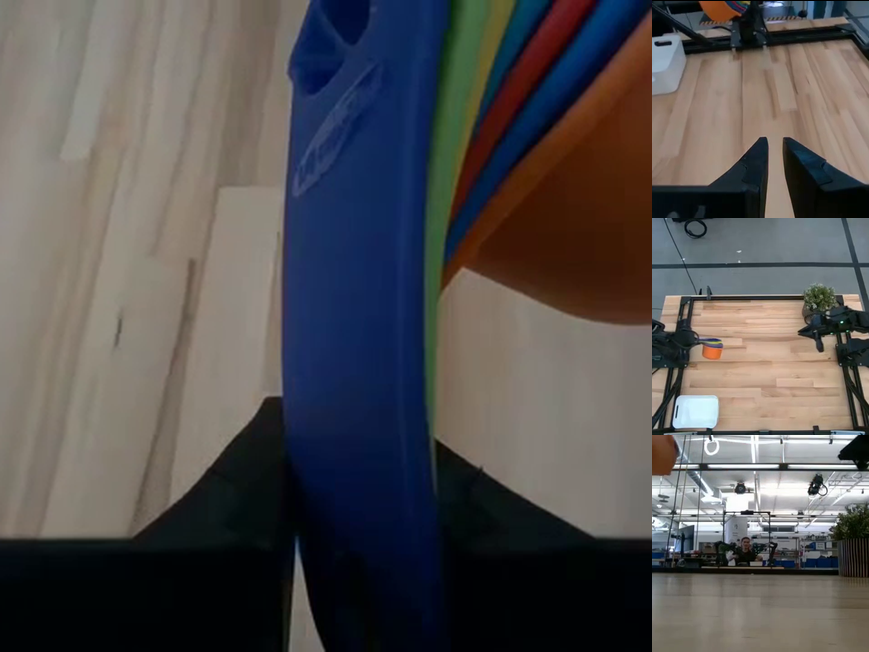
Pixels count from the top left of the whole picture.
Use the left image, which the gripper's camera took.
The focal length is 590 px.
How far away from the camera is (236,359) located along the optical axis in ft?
1.10

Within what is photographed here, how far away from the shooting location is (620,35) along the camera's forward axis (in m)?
0.07

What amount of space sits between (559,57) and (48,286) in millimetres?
353

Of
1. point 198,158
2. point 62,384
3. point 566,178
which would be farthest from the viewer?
point 198,158

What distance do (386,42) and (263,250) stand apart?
29.2 centimetres

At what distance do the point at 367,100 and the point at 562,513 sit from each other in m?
0.28

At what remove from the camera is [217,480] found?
0.233ft

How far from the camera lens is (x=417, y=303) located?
0.06 meters

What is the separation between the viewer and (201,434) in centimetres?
32.4

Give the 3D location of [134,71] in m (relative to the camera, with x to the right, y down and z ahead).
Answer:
(-0.135, -0.179, 0.403)

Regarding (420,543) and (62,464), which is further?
(62,464)

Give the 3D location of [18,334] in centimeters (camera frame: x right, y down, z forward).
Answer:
(-19.3, 0.5, 35.2)

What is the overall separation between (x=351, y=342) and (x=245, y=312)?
0.910 feet

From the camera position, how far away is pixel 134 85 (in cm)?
40.0

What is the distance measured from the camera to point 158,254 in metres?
0.36

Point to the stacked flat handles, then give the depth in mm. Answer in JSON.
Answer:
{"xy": [359, 417], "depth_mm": 68}

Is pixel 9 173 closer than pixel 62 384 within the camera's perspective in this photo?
No

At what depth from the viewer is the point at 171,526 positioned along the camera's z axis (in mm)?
60
